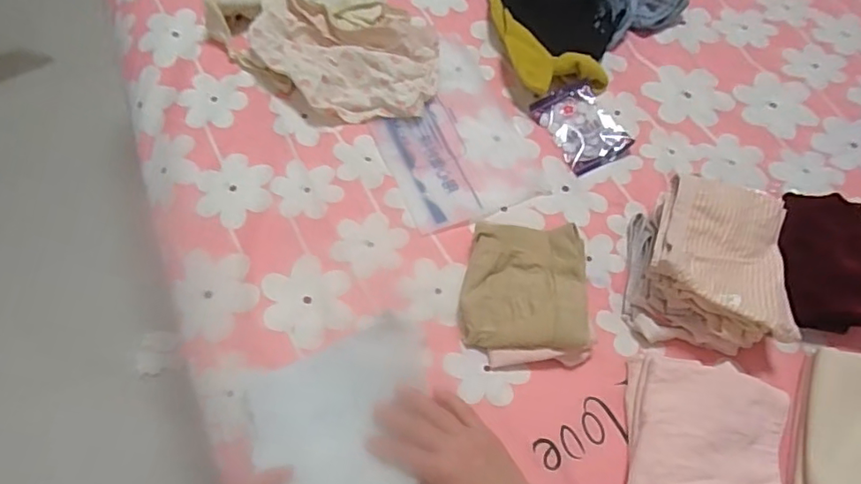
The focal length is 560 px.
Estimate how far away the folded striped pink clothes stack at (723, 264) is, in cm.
54.4
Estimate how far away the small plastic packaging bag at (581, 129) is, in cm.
65.2
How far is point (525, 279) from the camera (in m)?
0.54
